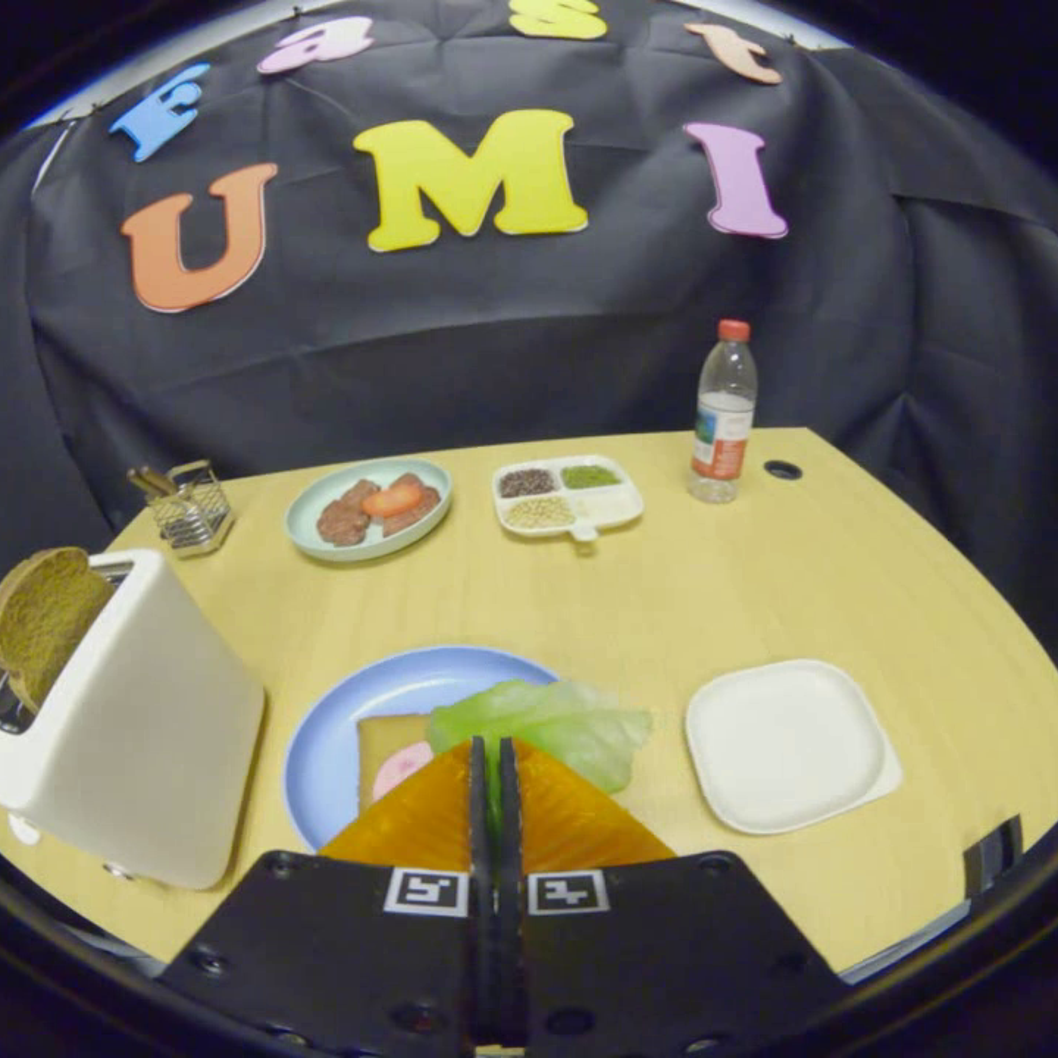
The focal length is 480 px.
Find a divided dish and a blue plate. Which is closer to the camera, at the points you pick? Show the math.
Divided dish: at (569, 497), depth ≈ 53.8 cm
Blue plate: at (338, 719), depth ≈ 29.5 cm
Comparison: 29.5 < 53.8
Answer: blue plate
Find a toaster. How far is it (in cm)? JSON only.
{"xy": [138, 728], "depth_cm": 16.6}
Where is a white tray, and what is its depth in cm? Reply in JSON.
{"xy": [786, 744], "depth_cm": 25.1}
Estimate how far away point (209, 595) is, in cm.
44.0
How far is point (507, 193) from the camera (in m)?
0.57
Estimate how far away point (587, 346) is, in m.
0.75
